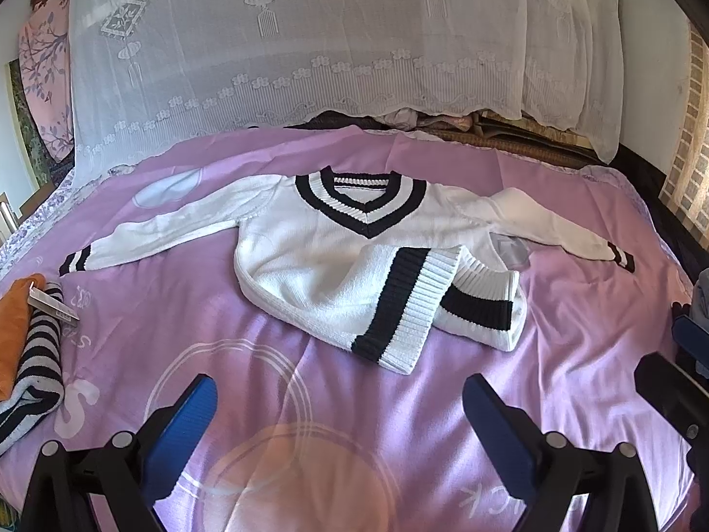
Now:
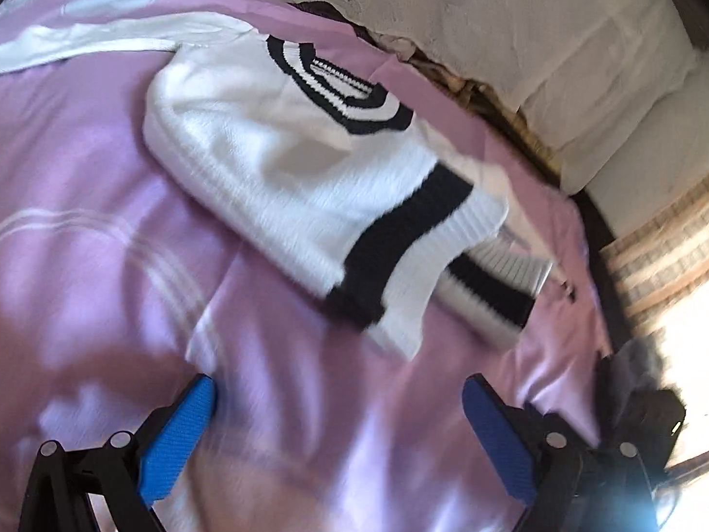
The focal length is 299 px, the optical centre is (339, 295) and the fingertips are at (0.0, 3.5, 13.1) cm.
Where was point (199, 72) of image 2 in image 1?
[259, 240]
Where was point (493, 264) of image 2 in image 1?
[479, 291]
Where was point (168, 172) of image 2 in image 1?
[263, 310]
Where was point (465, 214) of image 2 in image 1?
[427, 274]
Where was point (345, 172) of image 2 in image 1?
[346, 282]
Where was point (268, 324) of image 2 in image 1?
[329, 372]
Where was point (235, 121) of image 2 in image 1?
[288, 270]
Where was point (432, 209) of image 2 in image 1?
[405, 282]
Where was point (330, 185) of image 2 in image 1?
[341, 293]
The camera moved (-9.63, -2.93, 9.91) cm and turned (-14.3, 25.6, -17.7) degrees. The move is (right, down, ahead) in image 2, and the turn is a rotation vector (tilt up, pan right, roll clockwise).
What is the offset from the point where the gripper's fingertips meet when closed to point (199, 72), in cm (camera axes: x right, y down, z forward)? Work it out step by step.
Match in image 1: (259, 240)
Lens distortion: too large to triangulate
Estimated depth ≈ 15.8 cm
Right of the camera ≈ -10.4 cm
Down from the camera ≈ -16.6 cm
From the fingertips = (right, down, depth) - fingertips = (-10.4, -16.6, 15.8) - (0.0, 3.5, 13.1) = (-10.4, -20.1, 2.7) cm
Would the fingertips close on that exact spot? no
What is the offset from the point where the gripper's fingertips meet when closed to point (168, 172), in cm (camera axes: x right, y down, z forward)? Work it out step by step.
Match in image 1: (263, 310)
Lens distortion: too large to triangulate
Estimated depth ≈ 12.3 cm
Right of the camera ≈ -8.6 cm
Down from the camera ≈ -6.1 cm
From the fingertips = (right, down, depth) - fingertips = (-8.6, -6.1, 12.3) - (0.0, 3.5, 13.1) = (-8.6, -9.6, -0.8) cm
Would the fingertips close on that exact spot? no
